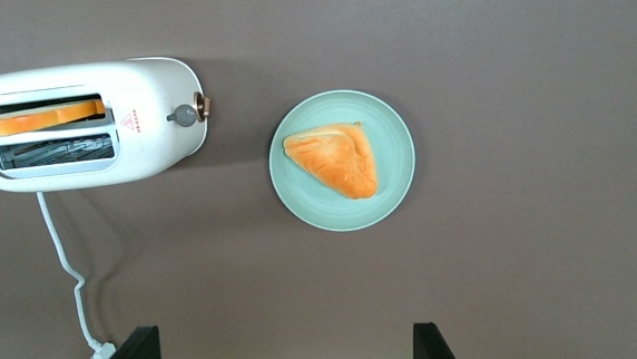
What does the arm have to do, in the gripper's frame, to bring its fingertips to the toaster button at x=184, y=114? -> 134 millimeters left / 76 millimeters up / 313 millimeters forward
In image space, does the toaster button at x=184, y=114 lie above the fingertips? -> yes
